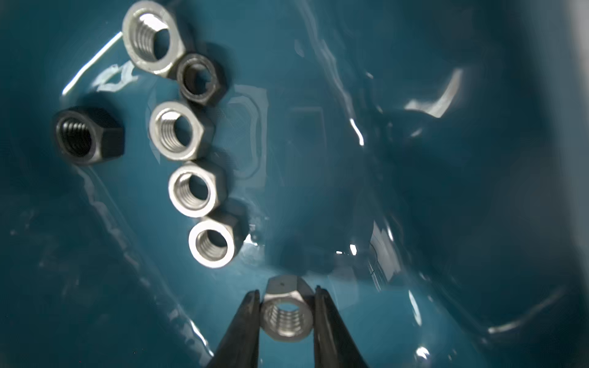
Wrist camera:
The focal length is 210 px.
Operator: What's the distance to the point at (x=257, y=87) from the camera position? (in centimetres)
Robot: ~9.0 centimetres.
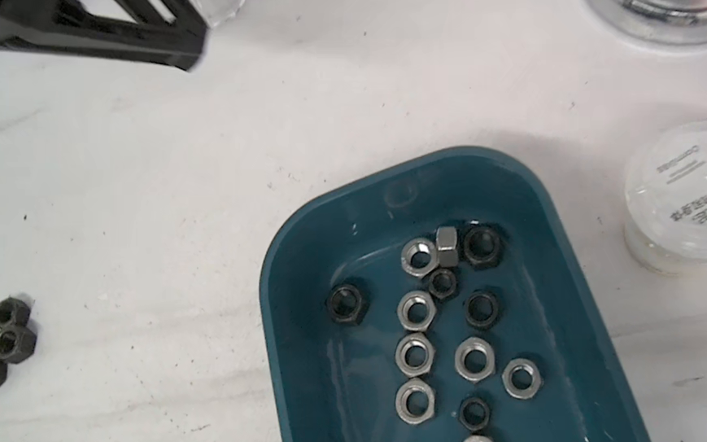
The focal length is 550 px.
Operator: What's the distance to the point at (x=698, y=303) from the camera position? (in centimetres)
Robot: ~29.4 centimetres.
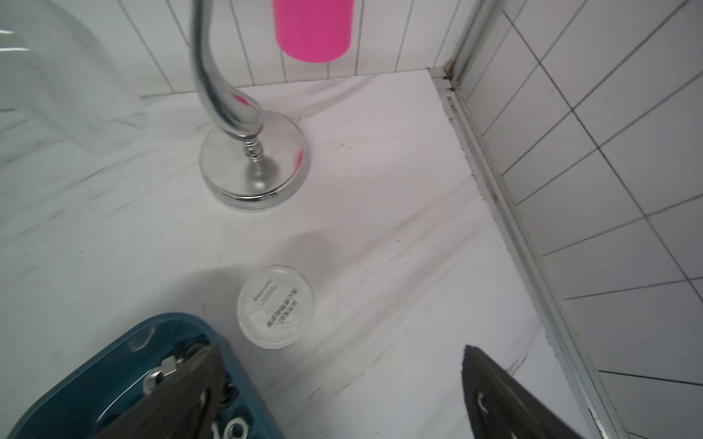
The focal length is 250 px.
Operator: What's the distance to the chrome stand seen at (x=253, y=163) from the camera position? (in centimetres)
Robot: ~32.8 centimetres.
